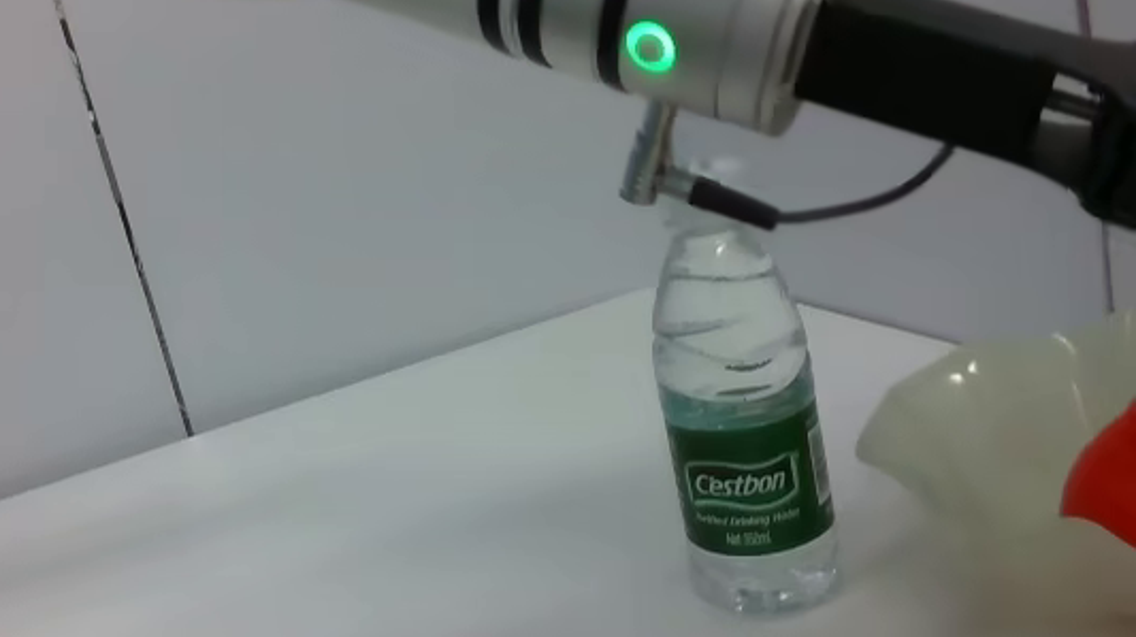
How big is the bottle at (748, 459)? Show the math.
Physical span ≈ 16.1 cm
Endpoints: (707, 219), (775, 611)
Span in pixels = √((775 − 707)² + (611 − 219)²) = 398 px
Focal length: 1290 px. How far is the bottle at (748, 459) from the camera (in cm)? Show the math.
Distance from the camera = focal length × physical span / span in pixels = 1290 × 16.1 / 398 = 52.2 cm
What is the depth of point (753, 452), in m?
0.492
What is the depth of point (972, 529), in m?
0.505
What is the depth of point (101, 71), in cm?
83.3
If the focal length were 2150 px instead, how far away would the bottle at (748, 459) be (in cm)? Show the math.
Distance from the camera = focal length × physical span / span in pixels = 2150 × 16.1 / 398 = 87.0 cm
